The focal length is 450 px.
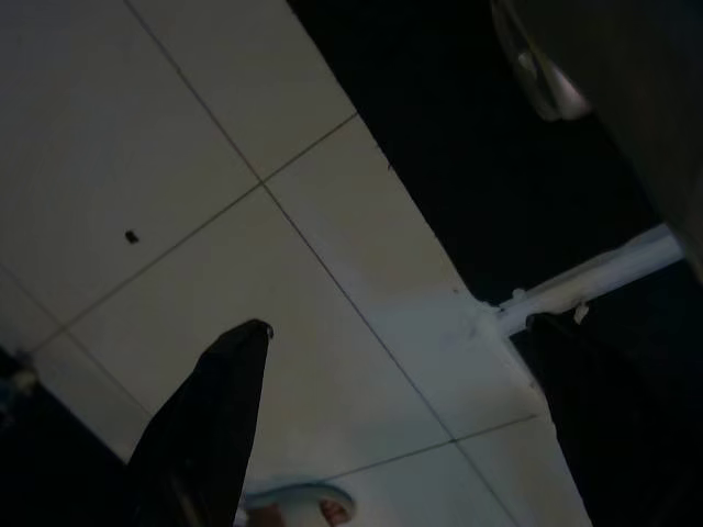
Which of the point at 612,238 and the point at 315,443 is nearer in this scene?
the point at 612,238

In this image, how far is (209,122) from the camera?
66.1 cm

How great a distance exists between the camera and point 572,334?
0.094m

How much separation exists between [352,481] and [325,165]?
645 millimetres

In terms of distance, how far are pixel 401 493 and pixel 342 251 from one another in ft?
1.778

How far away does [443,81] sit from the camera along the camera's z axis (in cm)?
56.3

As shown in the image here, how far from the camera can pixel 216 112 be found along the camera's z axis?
0.652 m

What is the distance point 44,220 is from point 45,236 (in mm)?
30

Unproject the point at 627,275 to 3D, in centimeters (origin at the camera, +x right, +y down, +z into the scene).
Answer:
(37.3, 1.8, 61.1)

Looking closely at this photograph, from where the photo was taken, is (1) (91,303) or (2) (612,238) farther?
(1) (91,303)

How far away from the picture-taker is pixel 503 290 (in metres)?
0.663

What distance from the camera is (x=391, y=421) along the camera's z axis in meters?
0.834

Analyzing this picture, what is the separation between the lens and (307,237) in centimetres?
70.3

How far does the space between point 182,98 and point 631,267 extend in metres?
0.678

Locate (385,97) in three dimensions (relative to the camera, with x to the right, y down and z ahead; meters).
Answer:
(0.038, -0.216, 0.586)

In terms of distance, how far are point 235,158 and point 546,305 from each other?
51.4 cm

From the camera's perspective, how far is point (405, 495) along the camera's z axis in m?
0.909

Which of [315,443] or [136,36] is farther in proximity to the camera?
[315,443]

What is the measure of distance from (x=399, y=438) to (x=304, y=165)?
53.9 cm

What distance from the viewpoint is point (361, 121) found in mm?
613

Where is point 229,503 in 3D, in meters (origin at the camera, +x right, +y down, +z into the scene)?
(-0.022, 0.042, 0.077)
